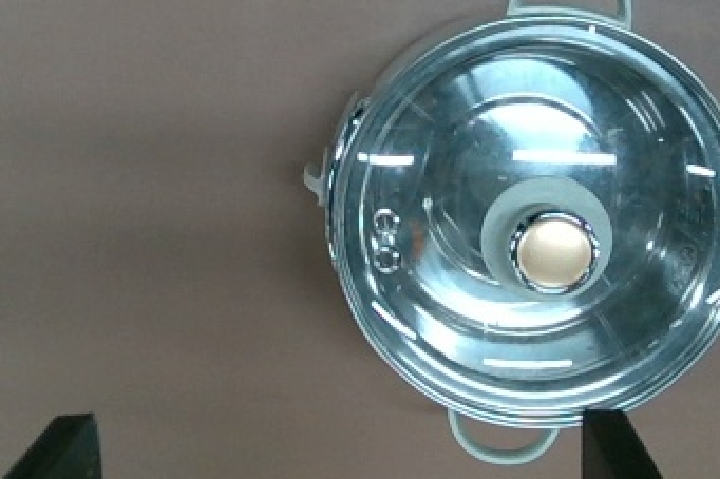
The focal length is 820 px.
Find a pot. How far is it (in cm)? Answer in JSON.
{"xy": [539, 222], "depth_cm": 42.1}
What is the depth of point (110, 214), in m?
0.611
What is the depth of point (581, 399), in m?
0.493
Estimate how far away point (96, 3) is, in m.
0.594
